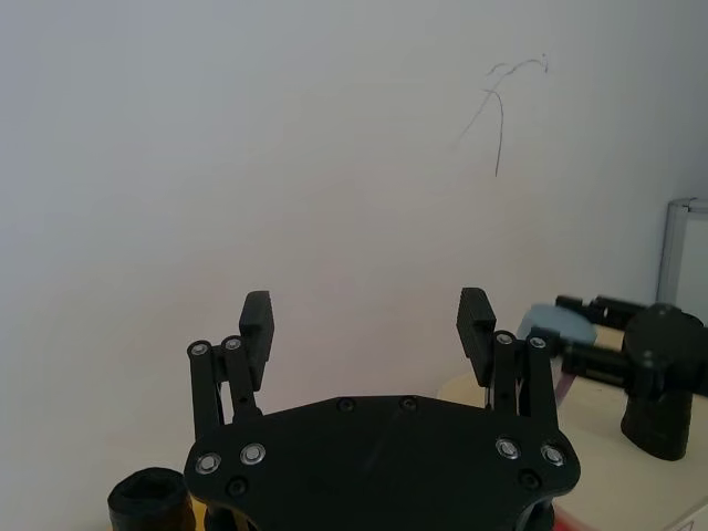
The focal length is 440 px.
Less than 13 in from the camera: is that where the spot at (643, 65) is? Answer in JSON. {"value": false}
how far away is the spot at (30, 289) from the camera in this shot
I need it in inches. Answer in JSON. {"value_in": 14.2}
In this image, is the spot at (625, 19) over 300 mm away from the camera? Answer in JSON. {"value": true}
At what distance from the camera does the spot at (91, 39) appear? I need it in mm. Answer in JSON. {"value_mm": 343}
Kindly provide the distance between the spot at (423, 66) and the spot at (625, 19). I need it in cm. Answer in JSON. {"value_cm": 37.2}
